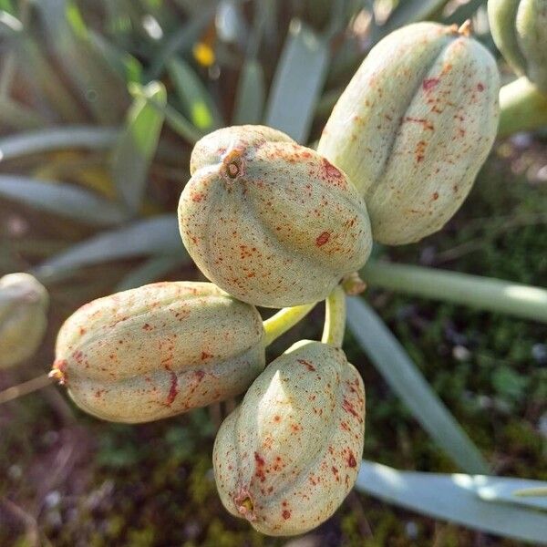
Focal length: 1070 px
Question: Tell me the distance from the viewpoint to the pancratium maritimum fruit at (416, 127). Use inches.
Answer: 6.6 in.

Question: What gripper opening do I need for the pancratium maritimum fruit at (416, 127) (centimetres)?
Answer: I'd estimate 2.5 cm.

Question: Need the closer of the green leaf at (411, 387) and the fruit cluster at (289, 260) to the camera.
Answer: That would be the fruit cluster.

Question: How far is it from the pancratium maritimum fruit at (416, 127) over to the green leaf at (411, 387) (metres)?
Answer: Approximately 0.081 m.

